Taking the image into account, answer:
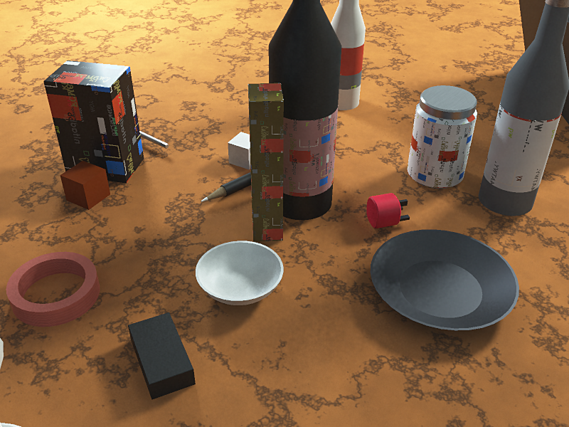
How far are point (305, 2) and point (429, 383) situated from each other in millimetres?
437

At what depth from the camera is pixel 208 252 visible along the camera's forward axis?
0.777 metres

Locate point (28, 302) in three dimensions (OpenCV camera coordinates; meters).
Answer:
(-0.288, 0.099, 0.717)

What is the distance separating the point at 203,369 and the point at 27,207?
0.394 meters

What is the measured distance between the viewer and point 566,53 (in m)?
0.989

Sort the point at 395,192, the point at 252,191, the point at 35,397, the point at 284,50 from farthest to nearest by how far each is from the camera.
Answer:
the point at 395,192, the point at 252,191, the point at 284,50, the point at 35,397

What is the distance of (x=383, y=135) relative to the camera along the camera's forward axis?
1055mm

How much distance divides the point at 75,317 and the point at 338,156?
474 millimetres

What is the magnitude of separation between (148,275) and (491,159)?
47.9cm

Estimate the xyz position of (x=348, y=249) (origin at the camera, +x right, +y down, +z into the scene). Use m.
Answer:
(0.083, 0.047, 0.828)

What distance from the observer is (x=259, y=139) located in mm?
743

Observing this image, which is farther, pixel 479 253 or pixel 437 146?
pixel 437 146

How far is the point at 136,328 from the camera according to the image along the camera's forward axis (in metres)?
0.685

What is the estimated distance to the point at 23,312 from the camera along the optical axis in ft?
2.330

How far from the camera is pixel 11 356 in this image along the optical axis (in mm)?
686

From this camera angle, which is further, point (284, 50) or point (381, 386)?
point (284, 50)

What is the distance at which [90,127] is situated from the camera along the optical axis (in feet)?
2.931
